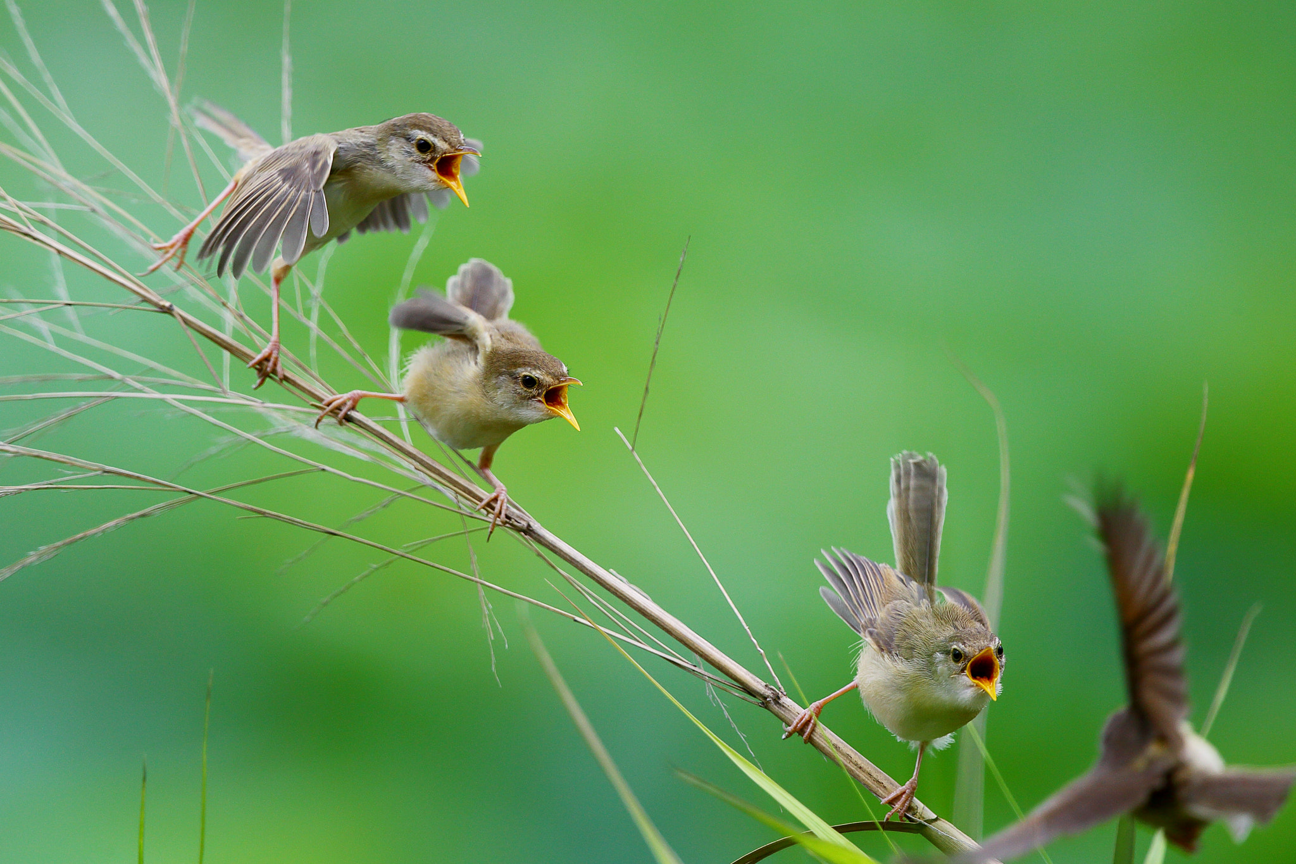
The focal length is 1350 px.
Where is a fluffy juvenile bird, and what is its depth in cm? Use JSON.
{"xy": [912, 628], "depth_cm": 34.0}
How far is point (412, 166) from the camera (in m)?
0.327
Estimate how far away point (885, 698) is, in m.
0.336
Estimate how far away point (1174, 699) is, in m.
0.190
